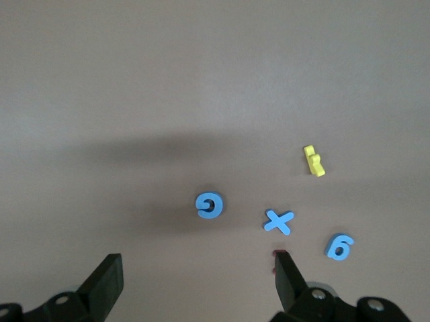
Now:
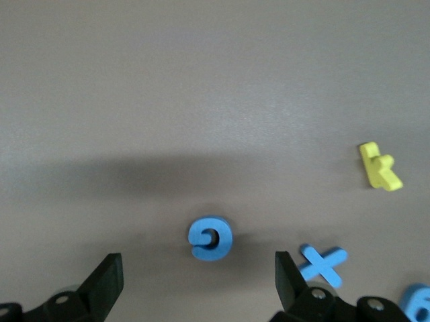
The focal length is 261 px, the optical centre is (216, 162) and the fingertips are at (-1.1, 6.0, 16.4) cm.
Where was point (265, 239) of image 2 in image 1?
[243, 205]
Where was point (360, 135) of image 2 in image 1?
[304, 141]
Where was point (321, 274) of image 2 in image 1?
[278, 227]
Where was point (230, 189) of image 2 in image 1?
[221, 174]
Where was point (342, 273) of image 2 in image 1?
[291, 226]
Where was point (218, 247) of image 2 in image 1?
[214, 210]
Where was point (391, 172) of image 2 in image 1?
[320, 164]
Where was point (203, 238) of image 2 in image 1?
[205, 205]
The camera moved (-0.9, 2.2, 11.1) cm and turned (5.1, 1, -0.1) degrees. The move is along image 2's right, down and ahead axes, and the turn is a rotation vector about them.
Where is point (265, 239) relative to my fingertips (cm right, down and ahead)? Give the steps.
In image 1: (243, 205)
Lens distortion: small
With the camera's turn undone = (243, 205) rotated by (-5.1, -1, 0.1) degrees = (239, 229)
Shift in x = 239 - 265 = -26 px
Pixels from centre = 239 - 216 = 23 px
Depth = (focal length * move right - pixels from centre * move ahead) / shift = (261 * (-0.9) - 23 * 11.1) / (-26) = (-234.9 - 255.3) / (-26) = -490.2 / (-26) = 18.9 cm
Right of the camera = (x - centre x) * depth / focal length = (265 - 216) * 18.9 / 261 = 3.5 cm
Down from the camera = (y - centre y) * depth / focal length = (239 - 162) * 18.9 / 261 = 5.6 cm
From the fingertips = (right, down, depth) - fingertips = (3.5, 5.6, 18.9) - (-1.1, 6.0, 16.4) = (4.6, -0.4, 2.5) cm
Is that point where the fingertips would close? no
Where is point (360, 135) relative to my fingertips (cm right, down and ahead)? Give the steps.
In image 1: (304, 141)
Lens distortion: small
With the camera's turn undone = (304, 141) rotated by (-5.1, -1, 0.1) degrees = (299, 164)
Shift in x = 299 - 360 = -61 px
Pixels from centre = 299 - 216 = 83 px
Depth = (focal length * move right - pixels from centre * move ahead) / shift = (261 * (-0.9) - 83 * 11.1) / (-61) = (-234.9 - 921.3) / (-61) = -1156.2 / (-61) = 19.0 cm
Right of the camera = (x - centre x) * depth / focal length = (360 - 216) * 19.0 / 261 = 10.5 cm
Down from the camera = (y - centre y) * depth / focal length = (135 - 162) * 19.0 / 261 = -2.0 cm
From the fingertips = (right, down, depth) - fingertips = (10.5, -2.0, 19.0) - (-1.1, 6.0, 16.4) = (11.6, -8.0, 2.6) cm
Is that point where the fingertips would close? no
